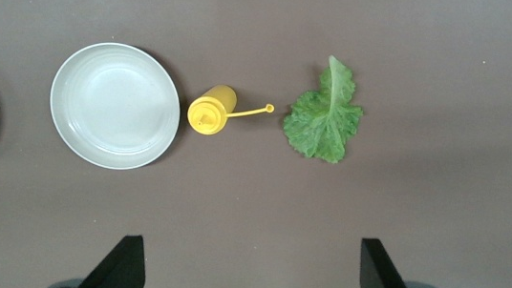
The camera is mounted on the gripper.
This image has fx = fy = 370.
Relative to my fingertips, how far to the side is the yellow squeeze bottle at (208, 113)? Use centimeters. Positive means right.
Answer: -7.1
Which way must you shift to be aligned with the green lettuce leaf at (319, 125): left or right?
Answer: right
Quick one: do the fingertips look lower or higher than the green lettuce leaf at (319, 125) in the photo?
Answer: lower
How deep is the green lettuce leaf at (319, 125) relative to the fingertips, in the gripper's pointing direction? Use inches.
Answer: 16.5
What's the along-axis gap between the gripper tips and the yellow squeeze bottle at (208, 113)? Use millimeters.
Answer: 279
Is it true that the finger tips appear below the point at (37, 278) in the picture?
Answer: no
